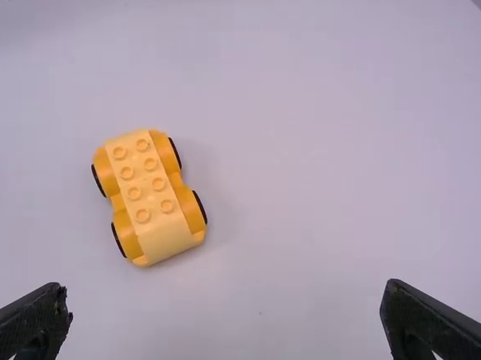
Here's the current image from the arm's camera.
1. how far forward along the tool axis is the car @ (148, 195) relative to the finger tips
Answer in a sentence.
Along where the gripper points, the separation between its tips and the car @ (148, 195) is 110 millimeters.
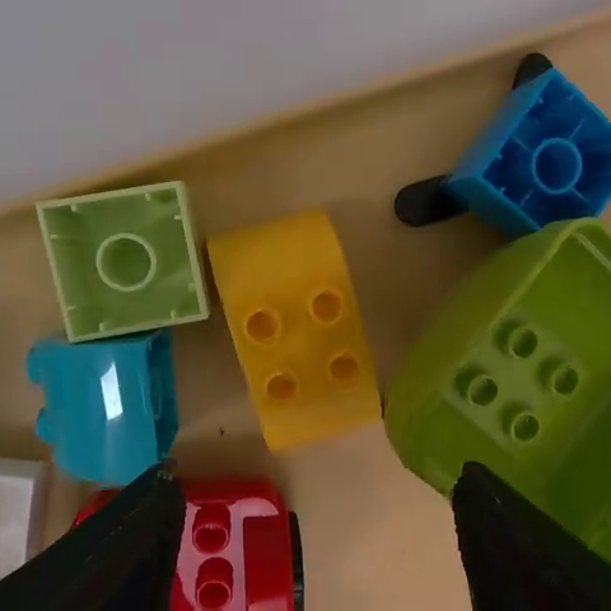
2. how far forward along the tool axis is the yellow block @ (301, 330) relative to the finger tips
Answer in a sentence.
Along where the gripper points, the separation between its tips and the yellow block @ (301, 330) is 39 millimeters.
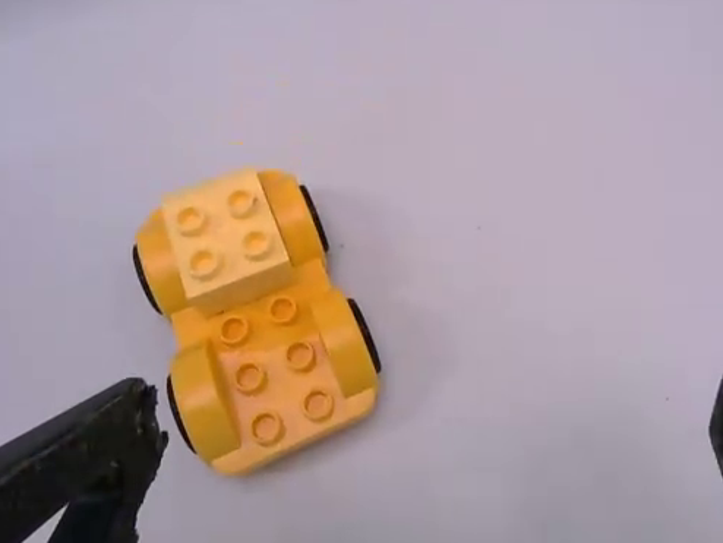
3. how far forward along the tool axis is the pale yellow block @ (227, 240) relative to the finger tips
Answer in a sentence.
Along where the gripper points, the separation between its tips and the pale yellow block @ (227, 240) is 83 millimeters.
